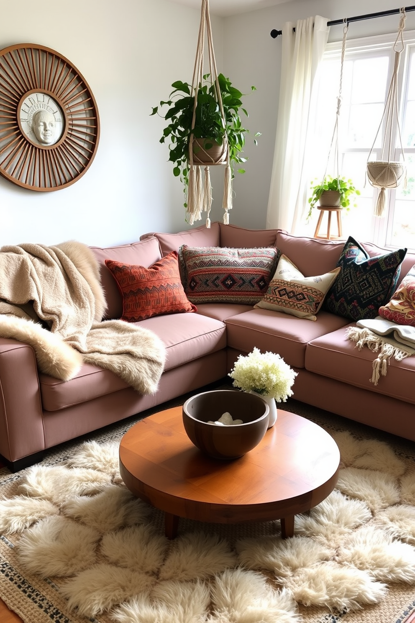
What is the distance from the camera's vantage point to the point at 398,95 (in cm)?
352

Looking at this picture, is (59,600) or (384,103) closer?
(59,600)

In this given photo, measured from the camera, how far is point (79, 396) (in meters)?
2.44

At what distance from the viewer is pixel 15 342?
2.32 m

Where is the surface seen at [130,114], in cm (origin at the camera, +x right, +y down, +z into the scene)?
(-55, -141, 379)

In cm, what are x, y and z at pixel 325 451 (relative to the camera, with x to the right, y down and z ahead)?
(45, 53, 201)

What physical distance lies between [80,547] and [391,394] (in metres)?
1.55

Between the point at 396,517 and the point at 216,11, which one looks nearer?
the point at 396,517

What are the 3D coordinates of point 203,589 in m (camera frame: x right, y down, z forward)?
(-0.01, 0.89, 1.70)

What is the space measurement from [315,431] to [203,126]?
1358 mm

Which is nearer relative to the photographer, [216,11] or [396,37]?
[396,37]

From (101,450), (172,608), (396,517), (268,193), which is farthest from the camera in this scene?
(268,193)

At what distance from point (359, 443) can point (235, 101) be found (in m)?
1.87

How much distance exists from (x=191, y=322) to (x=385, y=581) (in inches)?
68.8

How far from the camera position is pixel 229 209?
4.82 meters

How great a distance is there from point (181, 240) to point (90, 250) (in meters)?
0.77

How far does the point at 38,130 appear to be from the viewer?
320 cm

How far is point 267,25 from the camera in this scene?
4102mm

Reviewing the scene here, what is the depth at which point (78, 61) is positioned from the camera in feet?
11.1

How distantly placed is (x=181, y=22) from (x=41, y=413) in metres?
3.17

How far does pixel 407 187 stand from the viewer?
3684 millimetres

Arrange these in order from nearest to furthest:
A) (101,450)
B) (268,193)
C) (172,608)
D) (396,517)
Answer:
(172,608)
(396,517)
(101,450)
(268,193)

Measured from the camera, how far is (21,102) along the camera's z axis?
309 centimetres
